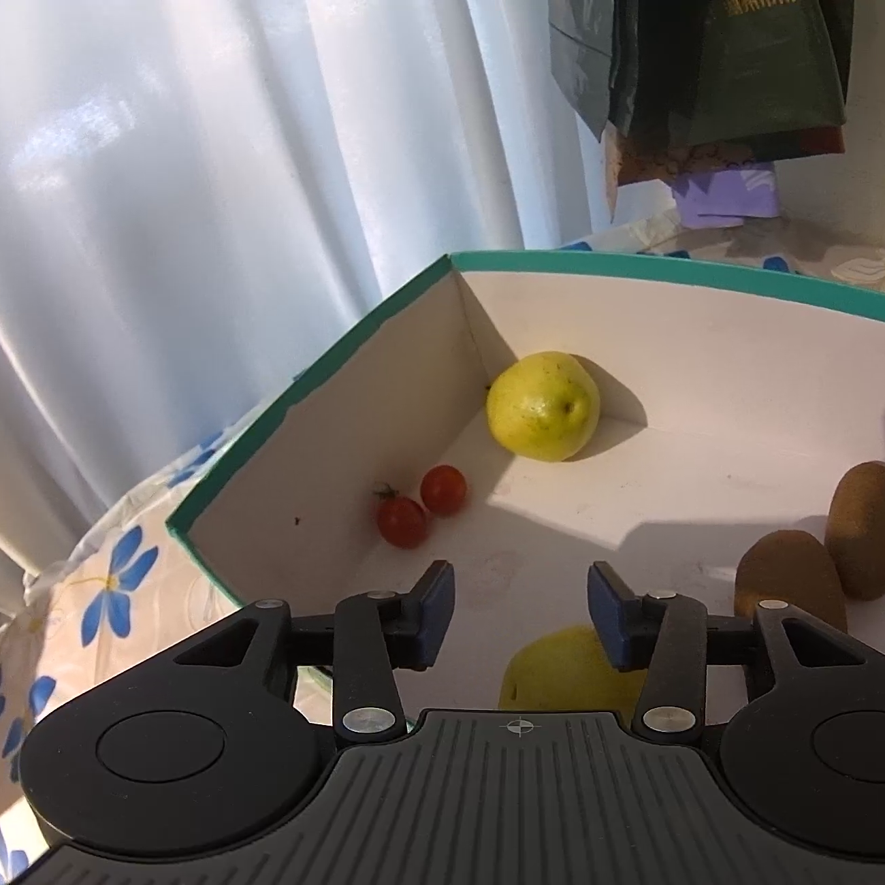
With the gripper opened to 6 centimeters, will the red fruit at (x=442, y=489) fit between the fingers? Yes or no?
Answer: Yes
